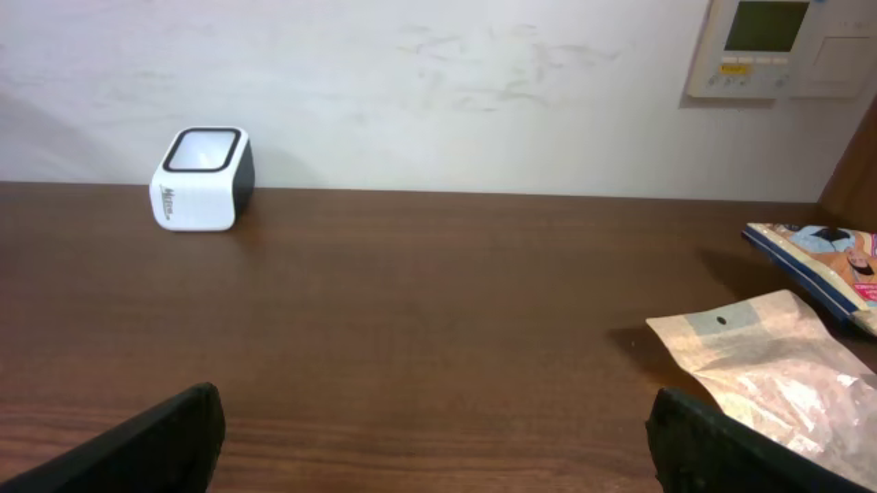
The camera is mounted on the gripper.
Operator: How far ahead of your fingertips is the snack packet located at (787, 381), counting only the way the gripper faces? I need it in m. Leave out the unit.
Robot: 0.174
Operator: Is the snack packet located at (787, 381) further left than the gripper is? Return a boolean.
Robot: False
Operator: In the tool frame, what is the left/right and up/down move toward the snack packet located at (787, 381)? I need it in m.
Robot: right 0.249, down 0.147
